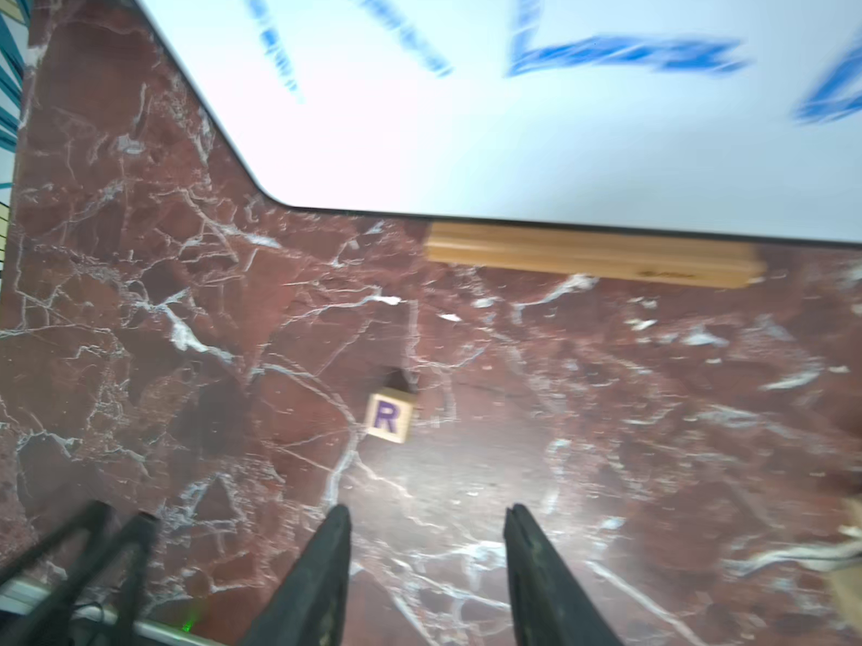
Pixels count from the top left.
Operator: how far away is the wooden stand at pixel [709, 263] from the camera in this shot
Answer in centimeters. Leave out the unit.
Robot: 20.9
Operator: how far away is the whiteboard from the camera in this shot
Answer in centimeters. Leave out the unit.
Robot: 15.6
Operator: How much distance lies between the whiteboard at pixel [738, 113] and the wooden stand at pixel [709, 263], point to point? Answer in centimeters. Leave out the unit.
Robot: 7.9
